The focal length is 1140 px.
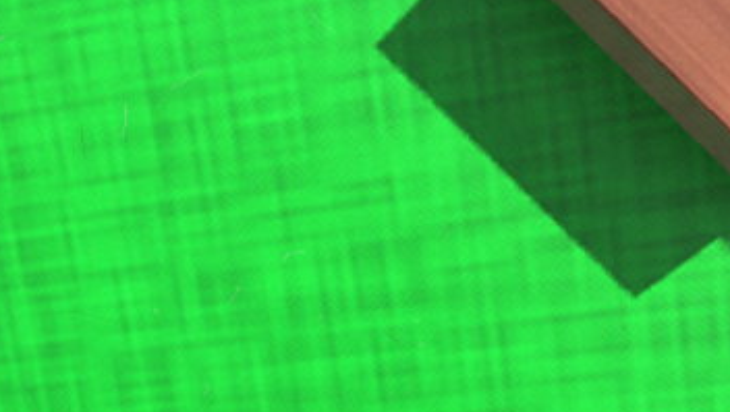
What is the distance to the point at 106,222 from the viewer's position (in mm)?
309

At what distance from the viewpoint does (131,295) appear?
31.1cm

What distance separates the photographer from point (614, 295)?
1.004 ft

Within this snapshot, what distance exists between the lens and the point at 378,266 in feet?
1.008

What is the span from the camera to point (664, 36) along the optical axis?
24.4 cm

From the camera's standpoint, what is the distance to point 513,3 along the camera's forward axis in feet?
0.975

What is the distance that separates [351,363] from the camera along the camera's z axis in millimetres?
311

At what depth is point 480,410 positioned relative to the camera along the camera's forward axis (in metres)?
0.312
